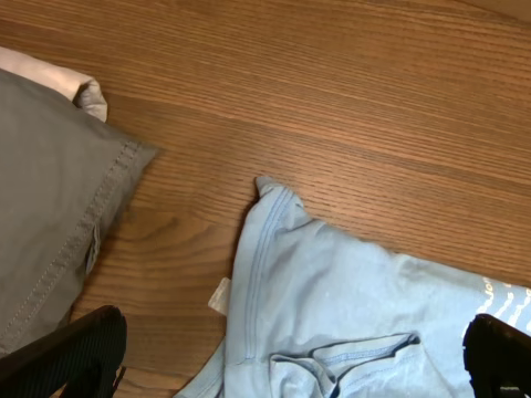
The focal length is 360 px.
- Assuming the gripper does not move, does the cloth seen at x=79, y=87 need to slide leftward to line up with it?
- no
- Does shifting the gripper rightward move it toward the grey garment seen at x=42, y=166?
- no
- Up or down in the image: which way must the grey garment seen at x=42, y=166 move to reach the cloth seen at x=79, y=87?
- up
